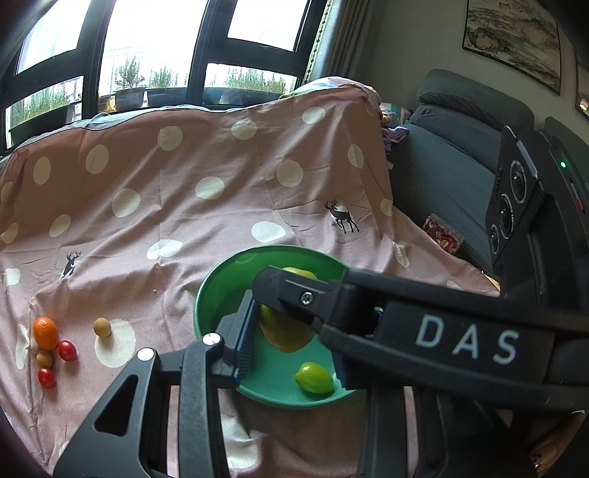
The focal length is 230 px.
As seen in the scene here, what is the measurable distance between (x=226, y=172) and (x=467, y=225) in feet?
2.211

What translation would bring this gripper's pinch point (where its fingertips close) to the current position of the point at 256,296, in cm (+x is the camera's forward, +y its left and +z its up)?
(-3.1, 1.8, 0.9)

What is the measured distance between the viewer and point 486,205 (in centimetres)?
49.7

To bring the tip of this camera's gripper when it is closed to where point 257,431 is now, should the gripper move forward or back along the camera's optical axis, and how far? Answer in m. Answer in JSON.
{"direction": "forward", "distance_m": 0.026}

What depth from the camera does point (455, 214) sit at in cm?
54.0

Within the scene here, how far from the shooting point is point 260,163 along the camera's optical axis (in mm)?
543

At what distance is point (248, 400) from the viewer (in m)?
0.187

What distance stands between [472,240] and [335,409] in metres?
0.576

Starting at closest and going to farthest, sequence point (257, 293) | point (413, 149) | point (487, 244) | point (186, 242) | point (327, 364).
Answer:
1. point (257, 293)
2. point (327, 364)
3. point (186, 242)
4. point (487, 244)
5. point (413, 149)

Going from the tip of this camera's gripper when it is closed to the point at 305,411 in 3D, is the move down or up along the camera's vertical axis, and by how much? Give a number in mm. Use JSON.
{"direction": "down", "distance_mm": 152}

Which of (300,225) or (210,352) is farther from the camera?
(300,225)

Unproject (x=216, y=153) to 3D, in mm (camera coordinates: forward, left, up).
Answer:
(509, 196, 217)

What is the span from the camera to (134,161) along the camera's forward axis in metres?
0.405

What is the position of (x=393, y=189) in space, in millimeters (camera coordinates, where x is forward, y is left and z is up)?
(664, -314, 166)

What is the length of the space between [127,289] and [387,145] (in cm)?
81.6

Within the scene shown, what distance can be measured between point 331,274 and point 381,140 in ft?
1.630

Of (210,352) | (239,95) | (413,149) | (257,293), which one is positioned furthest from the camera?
(239,95)

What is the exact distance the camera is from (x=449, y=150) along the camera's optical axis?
24.41 inches

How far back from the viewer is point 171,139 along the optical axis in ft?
1.489

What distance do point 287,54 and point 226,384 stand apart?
58.41 inches

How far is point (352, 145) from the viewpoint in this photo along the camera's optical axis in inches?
21.86

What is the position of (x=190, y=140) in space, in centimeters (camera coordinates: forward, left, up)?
(48.2, 26.3, 25.2)

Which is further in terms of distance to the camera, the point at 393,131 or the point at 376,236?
the point at 393,131

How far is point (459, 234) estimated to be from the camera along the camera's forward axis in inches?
19.97

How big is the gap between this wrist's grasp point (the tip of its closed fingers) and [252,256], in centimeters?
16.5

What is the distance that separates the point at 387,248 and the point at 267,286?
453 mm
